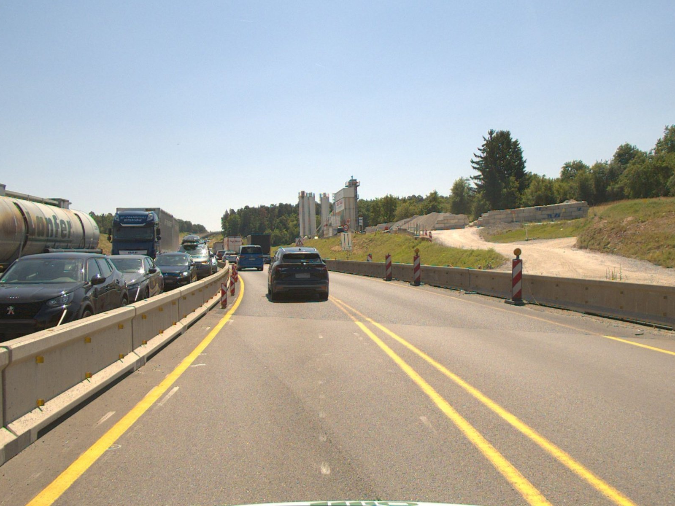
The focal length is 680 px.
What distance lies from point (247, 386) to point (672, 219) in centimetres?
4579

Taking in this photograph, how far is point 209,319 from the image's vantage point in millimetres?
15810

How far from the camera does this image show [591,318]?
14.7m

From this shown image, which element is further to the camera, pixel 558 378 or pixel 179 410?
pixel 558 378

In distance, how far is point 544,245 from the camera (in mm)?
57550

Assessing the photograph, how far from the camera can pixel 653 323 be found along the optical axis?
13662mm

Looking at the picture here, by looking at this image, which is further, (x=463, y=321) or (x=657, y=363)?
(x=463, y=321)

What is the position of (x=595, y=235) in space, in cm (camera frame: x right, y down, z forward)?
(1915, -124, 5096)

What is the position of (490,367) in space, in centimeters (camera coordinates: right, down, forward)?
(199, 143, 892)

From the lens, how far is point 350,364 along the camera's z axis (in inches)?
368

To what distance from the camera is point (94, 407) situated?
7.07 m

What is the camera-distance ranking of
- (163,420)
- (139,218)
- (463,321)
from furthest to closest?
(139,218) > (463,321) > (163,420)

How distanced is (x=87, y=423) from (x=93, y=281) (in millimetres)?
5452

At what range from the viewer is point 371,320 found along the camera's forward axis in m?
15.2

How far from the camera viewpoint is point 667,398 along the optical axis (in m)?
7.17

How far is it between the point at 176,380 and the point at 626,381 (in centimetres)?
540

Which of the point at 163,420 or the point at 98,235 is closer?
the point at 163,420

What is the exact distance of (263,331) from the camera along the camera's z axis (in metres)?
13.4

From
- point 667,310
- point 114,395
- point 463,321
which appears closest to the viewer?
point 114,395

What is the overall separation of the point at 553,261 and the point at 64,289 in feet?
128

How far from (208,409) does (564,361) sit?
5.17 meters

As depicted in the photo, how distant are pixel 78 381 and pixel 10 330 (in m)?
3.61

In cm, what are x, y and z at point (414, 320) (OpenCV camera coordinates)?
(169, 142, 1499)
